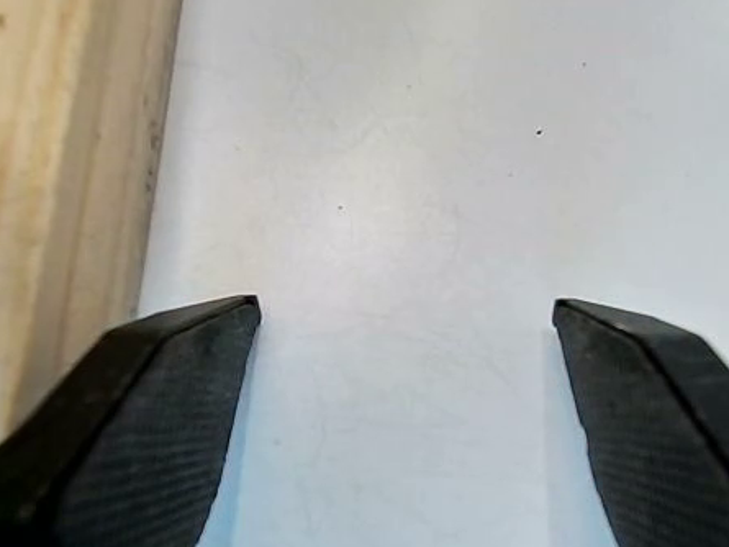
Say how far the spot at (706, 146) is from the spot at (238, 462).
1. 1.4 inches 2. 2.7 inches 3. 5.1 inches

3.

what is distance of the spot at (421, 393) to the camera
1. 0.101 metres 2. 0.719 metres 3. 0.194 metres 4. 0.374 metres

1.

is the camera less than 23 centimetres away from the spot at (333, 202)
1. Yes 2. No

1.

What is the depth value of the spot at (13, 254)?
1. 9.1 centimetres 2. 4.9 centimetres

1.

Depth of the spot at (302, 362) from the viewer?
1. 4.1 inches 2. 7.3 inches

1.

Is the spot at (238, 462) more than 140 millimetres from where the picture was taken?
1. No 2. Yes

1.

